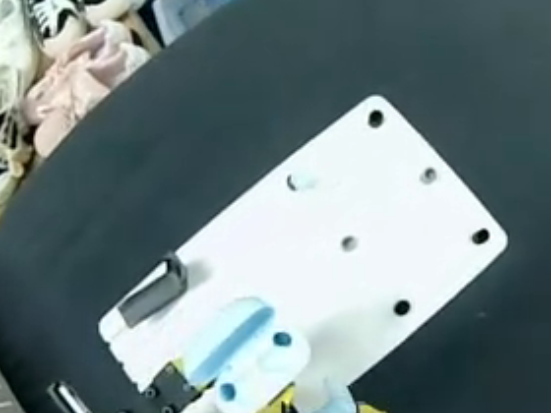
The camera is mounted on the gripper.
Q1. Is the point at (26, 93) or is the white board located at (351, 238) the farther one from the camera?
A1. the point at (26, 93)

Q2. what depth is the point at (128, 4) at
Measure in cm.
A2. 69.4 cm

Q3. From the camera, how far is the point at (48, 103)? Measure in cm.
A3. 60.6 cm

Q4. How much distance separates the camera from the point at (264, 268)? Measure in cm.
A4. 30.3 cm

